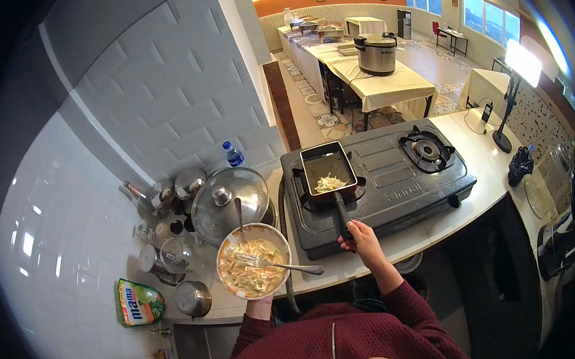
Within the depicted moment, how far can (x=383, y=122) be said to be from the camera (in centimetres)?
213.6

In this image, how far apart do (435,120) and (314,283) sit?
0.950 meters

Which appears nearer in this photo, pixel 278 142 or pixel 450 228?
pixel 450 228

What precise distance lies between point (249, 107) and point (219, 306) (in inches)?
29.32

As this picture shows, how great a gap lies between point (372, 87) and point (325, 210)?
4.496 feet

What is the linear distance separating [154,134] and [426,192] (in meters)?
1.015

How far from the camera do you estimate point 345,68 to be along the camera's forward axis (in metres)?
1.750

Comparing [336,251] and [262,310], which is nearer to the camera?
[262,310]

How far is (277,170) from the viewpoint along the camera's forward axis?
85.1 centimetres

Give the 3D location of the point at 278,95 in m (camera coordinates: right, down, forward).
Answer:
(-0.074, -0.692, 1.502)

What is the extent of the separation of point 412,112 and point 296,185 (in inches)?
84.34

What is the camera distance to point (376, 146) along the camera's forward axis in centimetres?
66.5

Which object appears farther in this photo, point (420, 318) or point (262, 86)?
point (262, 86)

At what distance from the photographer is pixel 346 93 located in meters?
2.300

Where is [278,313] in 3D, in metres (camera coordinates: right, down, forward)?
(-0.030, 0.464, 0.564)

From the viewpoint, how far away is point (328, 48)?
214.1 cm

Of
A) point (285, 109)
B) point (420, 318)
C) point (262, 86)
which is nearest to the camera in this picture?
point (420, 318)

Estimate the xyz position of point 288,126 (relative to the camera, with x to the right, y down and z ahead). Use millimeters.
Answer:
(10, -484, 1752)

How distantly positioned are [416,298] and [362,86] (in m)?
1.652

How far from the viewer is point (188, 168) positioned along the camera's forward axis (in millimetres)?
796

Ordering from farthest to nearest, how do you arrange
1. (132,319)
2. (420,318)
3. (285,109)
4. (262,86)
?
(285,109) → (262,86) → (132,319) → (420,318)

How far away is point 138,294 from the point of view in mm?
513

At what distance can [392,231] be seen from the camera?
557 millimetres
